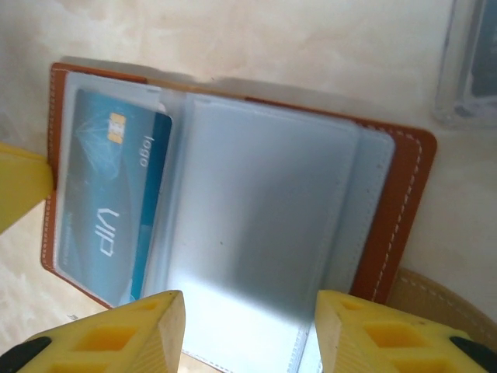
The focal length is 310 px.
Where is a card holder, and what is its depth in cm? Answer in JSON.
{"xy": [287, 202], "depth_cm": 9.5}
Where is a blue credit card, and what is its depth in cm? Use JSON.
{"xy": [119, 137], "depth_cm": 11.9}
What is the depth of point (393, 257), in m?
0.091
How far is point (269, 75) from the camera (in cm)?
10.1
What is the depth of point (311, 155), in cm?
9.0
